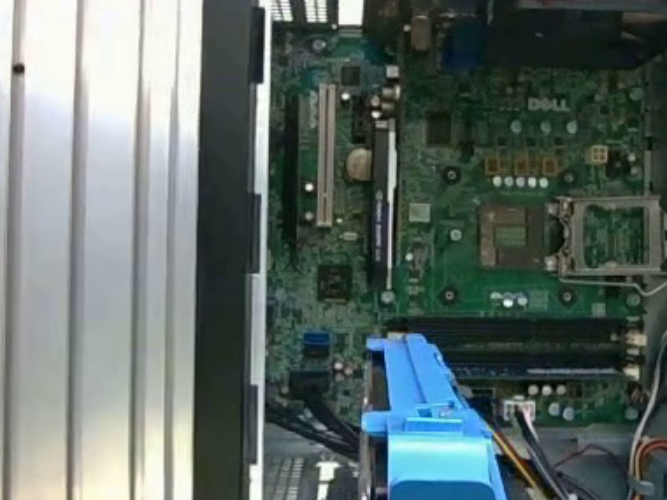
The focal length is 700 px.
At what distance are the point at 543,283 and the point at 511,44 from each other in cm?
15.8

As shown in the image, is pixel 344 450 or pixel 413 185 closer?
pixel 344 450

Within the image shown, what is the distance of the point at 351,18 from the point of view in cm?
42.1

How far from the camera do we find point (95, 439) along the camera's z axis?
45.0 centimetres

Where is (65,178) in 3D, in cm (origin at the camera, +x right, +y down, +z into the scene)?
(-17.0, -4.6, 45.3)

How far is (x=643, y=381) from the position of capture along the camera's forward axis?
431mm

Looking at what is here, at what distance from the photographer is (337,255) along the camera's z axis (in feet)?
1.416

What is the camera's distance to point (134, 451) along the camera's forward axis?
0.453 meters

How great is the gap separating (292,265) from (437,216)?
3.75 inches

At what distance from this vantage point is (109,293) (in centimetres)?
45.1

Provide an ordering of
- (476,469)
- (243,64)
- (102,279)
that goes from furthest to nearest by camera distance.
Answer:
(102,279) → (243,64) → (476,469)

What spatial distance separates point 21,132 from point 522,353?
0.346 m

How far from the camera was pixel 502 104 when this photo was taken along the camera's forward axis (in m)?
0.432

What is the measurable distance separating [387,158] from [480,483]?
26.3 cm

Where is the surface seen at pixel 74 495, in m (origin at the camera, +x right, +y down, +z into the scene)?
(-0.163, 0.155, 0.450)

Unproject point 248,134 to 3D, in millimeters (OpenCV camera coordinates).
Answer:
(-33, -46, 275)

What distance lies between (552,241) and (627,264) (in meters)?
0.047

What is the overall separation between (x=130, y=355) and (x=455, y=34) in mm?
283

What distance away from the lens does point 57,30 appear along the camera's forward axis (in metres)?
0.455

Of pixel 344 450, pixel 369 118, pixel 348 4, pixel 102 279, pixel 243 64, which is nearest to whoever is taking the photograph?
pixel 243 64

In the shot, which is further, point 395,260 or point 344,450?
point 395,260

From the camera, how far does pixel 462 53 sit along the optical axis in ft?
1.363

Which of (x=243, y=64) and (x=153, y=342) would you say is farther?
(x=153, y=342)
